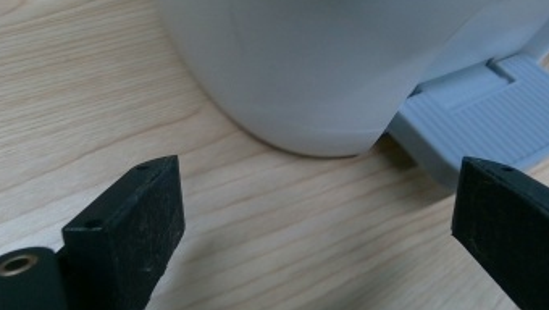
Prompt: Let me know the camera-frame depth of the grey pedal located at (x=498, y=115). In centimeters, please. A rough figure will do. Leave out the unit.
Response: 12

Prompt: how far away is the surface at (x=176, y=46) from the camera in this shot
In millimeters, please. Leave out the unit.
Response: 147

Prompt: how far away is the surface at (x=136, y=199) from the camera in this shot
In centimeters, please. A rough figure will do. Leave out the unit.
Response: 7

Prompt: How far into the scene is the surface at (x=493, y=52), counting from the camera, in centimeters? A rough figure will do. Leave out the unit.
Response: 13

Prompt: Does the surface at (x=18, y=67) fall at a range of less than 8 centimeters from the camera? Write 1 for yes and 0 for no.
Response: 0

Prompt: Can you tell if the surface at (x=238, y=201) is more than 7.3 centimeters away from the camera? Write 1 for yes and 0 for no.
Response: 1

